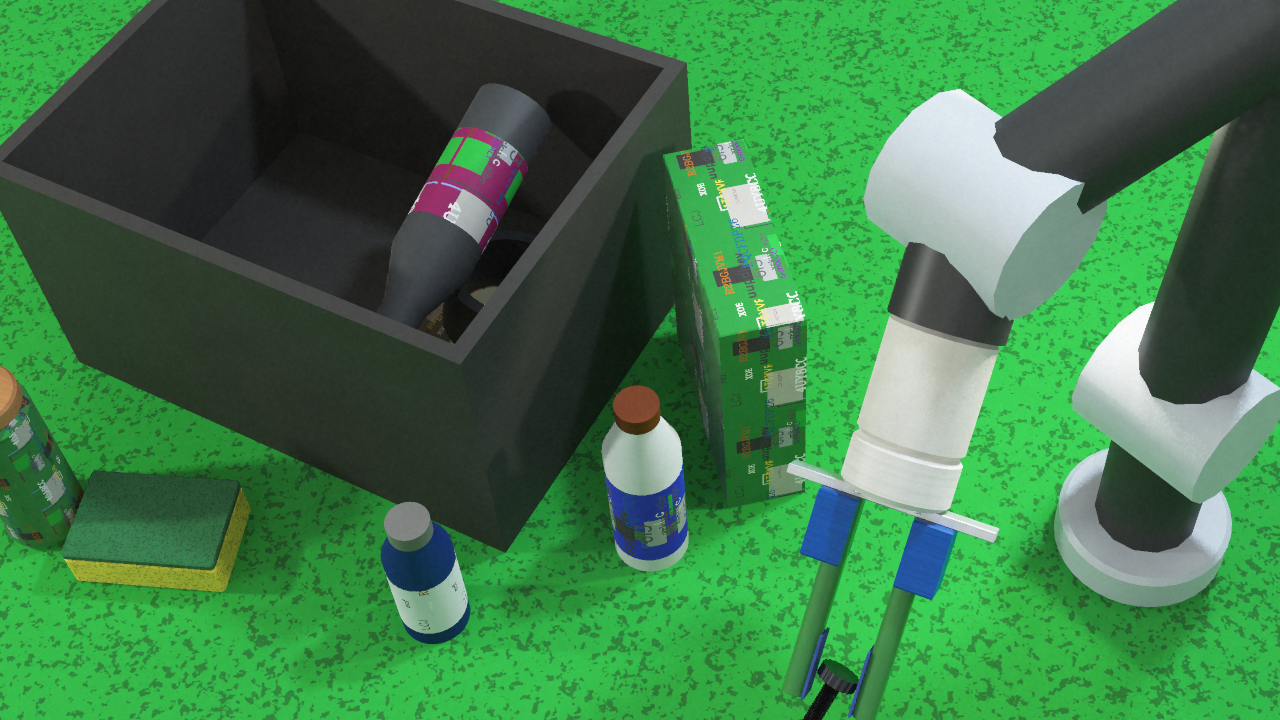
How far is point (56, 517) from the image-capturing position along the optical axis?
1250 mm

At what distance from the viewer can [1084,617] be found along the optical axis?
1.18m

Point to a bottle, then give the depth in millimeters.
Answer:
[424,575], 1135 millimeters

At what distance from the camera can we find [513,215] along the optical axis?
1443 mm

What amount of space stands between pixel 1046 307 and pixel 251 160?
0.67 metres

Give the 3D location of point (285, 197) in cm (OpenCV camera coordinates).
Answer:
(-30.1, -13.8, 147.3)

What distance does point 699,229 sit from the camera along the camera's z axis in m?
1.16

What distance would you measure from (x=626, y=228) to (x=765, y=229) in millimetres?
124

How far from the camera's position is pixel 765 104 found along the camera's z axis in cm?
150.8

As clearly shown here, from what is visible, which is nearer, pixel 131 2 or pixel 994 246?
pixel 994 246

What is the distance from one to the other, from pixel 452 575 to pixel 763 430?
0.762 feet

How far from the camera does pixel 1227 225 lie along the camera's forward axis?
0.95m

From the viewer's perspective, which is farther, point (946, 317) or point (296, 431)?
point (296, 431)

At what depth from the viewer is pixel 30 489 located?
1215 millimetres

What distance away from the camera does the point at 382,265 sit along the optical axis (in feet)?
4.65

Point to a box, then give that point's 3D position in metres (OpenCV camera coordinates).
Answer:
(737, 321), at (0.062, -0.025, 1.105)

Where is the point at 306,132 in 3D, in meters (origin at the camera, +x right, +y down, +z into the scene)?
(-0.292, -0.199, 1.519)

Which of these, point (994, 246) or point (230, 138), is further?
point (230, 138)

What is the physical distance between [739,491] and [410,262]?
0.28 m
